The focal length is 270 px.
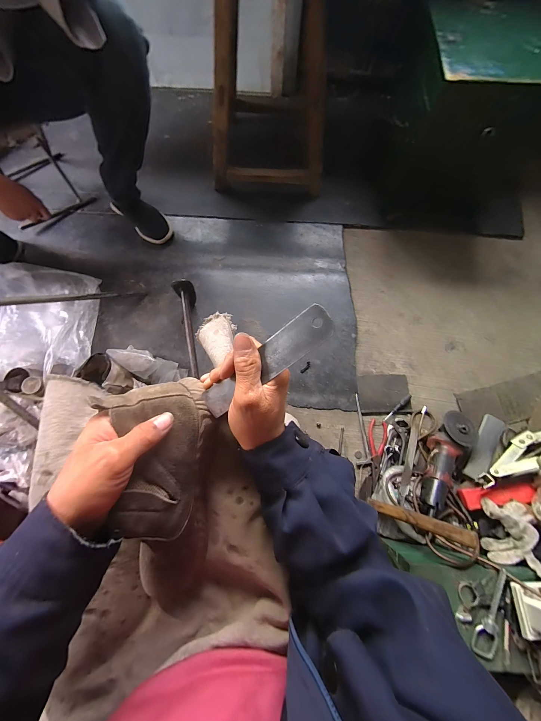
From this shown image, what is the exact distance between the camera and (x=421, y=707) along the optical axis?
0.177m

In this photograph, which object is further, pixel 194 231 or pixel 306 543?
pixel 194 231

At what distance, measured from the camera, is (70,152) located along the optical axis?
0.931 meters

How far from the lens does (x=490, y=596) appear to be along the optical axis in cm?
48.6

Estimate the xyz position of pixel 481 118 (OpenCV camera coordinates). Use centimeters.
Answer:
(52.0, -59.7, 67.3)

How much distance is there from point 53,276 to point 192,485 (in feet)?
2.716

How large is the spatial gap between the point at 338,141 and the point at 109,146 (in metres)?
0.671

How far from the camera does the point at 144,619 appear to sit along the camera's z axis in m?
0.324

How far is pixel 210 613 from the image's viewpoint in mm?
326

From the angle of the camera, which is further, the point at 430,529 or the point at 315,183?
the point at 315,183

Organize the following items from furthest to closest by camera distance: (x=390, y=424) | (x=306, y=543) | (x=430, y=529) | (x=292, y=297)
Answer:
1. (x=292, y=297)
2. (x=390, y=424)
3. (x=430, y=529)
4. (x=306, y=543)

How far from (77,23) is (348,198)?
0.723m

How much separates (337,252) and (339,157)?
0.984 ft

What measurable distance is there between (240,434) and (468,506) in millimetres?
651

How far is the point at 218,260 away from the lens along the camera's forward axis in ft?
2.856

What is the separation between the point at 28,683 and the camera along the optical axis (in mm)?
199

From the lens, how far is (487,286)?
33.03 inches

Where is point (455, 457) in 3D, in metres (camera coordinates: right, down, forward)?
(0.439, 0.230, 0.649)

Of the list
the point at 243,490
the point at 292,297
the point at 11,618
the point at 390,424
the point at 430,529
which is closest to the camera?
the point at 11,618

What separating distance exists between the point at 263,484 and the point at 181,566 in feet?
0.496

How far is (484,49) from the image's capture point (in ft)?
1.848

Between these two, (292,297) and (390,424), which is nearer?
(390,424)

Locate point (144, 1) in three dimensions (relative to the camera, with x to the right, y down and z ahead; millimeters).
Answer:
(-363, -1032, 785)
